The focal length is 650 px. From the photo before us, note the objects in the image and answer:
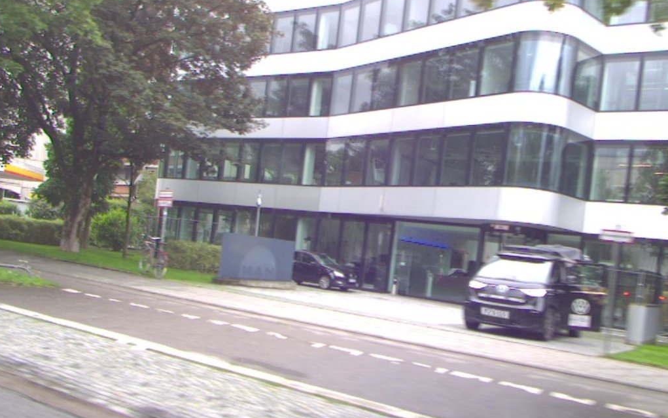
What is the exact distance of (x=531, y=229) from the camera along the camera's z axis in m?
24.2

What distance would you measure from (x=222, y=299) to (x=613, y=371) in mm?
8702

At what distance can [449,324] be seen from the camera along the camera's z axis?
14.8 m

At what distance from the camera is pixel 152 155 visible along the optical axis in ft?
79.0

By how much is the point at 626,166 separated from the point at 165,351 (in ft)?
74.2

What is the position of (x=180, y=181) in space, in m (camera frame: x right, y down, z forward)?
(-8.43, -1.43, 36.96)

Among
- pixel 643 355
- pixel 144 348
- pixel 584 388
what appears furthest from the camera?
pixel 643 355

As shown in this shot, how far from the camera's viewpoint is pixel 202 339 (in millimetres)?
9746

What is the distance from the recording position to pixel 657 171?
74.4 ft

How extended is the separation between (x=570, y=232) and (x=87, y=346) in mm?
19754

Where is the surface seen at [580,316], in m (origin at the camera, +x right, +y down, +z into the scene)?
(5.55, 2.29, 13.99)

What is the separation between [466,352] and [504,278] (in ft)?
13.1

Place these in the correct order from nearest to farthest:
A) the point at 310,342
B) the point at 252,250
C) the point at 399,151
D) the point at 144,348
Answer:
the point at 144,348
the point at 310,342
the point at 252,250
the point at 399,151

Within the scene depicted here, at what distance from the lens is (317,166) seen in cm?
3826

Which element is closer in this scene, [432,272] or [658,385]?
[658,385]

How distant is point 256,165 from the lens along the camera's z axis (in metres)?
41.5

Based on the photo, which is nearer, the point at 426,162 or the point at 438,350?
the point at 438,350

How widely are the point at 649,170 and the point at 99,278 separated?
20.8 metres

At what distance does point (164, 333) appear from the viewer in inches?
390

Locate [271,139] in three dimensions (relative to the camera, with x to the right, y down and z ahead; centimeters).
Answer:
(-309, -332, 3337)

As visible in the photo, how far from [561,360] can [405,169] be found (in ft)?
62.5

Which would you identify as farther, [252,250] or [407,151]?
[407,151]

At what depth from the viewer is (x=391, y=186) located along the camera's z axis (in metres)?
27.6
